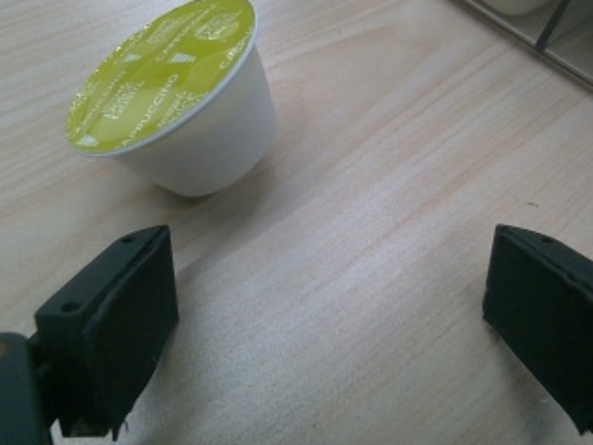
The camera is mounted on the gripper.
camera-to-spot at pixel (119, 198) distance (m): 0.118
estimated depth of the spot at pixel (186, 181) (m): 0.102
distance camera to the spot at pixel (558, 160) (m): 0.127
